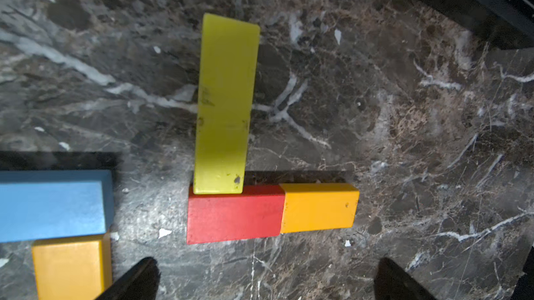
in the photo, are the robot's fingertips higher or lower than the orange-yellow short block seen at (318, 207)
lower
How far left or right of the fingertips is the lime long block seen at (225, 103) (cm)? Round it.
left by 2
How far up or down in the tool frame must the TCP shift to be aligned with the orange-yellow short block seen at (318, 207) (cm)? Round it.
down by 2
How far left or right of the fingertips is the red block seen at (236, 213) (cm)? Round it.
left by 2
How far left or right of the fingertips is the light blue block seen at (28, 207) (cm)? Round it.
left by 11
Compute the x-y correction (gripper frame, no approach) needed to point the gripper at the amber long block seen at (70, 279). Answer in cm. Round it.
left by 10 and down by 3
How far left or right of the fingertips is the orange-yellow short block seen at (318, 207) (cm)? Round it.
right by 4
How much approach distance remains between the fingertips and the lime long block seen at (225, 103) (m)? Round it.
0.05
